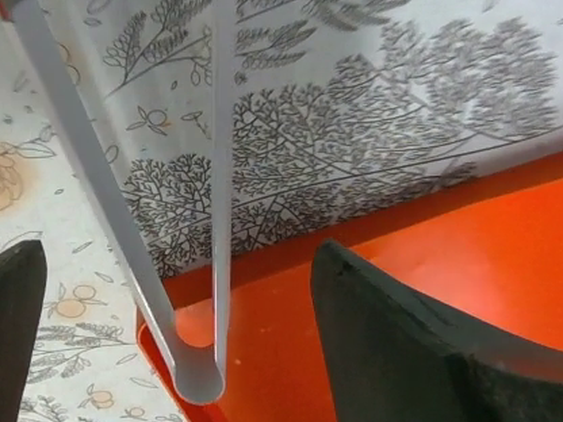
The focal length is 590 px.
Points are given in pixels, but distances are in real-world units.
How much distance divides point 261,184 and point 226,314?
52 mm

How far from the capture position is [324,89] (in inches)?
7.19

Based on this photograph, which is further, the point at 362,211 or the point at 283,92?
the point at 362,211

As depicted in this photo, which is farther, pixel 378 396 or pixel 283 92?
pixel 283 92

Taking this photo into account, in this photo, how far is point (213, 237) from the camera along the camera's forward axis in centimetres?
20.5

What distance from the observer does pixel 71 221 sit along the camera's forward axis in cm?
19.6

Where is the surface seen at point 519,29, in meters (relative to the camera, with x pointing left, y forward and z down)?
(-0.068, 0.182, -0.054)

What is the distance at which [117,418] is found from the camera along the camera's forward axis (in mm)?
274

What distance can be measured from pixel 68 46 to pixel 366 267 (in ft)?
0.335

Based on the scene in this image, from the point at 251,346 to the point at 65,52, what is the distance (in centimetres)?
14.8

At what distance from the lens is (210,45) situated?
6.52 inches

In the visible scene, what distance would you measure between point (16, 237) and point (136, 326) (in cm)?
6.4

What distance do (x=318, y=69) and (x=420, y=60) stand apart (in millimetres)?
31

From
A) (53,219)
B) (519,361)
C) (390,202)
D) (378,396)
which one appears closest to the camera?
(519,361)

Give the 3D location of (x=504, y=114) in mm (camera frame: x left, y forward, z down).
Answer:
(-70, 201, -31)

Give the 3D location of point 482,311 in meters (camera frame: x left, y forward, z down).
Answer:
(-0.082, 0.264, 0.041)

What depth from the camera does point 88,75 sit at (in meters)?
0.164

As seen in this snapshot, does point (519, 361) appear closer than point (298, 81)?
Yes

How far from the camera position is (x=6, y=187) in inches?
7.18

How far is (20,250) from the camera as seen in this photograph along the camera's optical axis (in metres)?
0.124

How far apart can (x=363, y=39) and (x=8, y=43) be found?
0.336 feet

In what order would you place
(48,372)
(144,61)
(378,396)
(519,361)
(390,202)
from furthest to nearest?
1. (48,372)
2. (390,202)
3. (144,61)
4. (378,396)
5. (519,361)

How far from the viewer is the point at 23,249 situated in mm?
126
